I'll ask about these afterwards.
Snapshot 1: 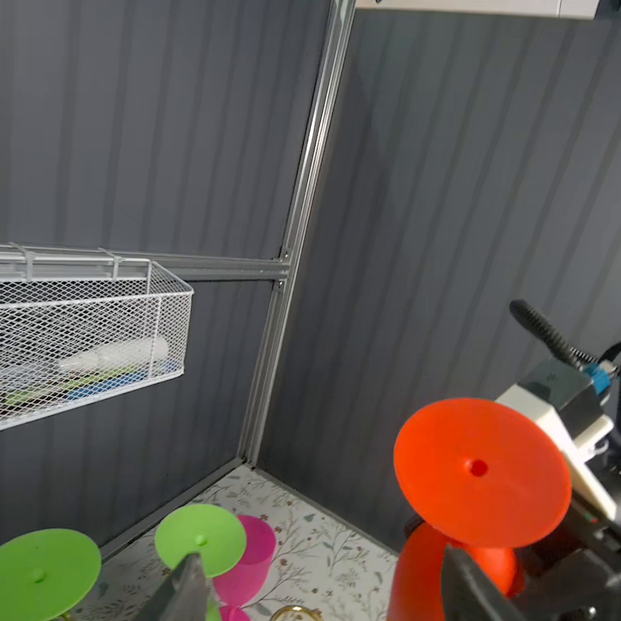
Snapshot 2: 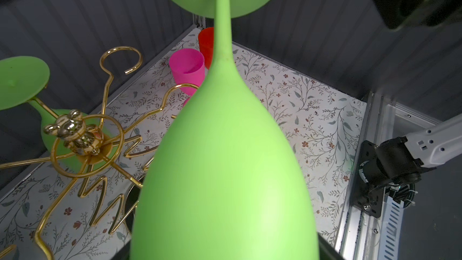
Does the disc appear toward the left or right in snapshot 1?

Right

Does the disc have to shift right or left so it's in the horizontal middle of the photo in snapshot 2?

Right

